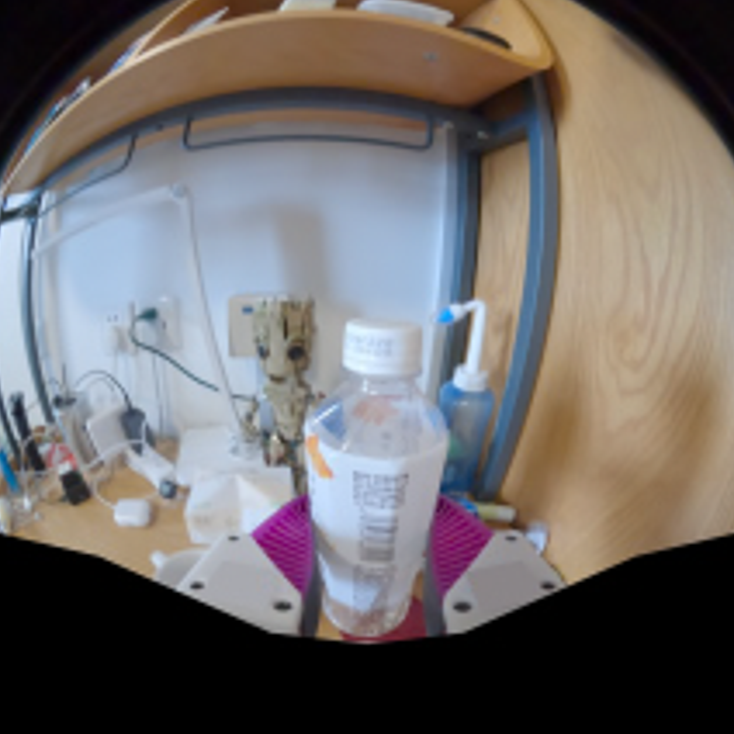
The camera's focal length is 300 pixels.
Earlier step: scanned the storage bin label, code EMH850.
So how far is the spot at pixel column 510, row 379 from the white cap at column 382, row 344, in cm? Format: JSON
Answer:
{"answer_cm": 26.0}
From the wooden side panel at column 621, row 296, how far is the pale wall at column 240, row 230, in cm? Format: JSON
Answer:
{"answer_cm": 46.0}
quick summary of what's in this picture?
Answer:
A gripper with purple fingers is at a clear, white-capped bottle on a cluttered wooden desk, with a figurine, cables and a blue squeeze bottle behind it.
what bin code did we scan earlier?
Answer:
EMH850
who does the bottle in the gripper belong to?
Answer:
I can't tell from the photo who owns the bottle.
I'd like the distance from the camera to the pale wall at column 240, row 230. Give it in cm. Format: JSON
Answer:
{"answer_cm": 37.3}
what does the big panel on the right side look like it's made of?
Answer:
Wood, or a wood-grain finish
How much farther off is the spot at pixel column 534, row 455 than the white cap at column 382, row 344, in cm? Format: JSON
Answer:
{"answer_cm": 20.6}
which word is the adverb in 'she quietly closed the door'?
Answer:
The adverb is 'quietly'.
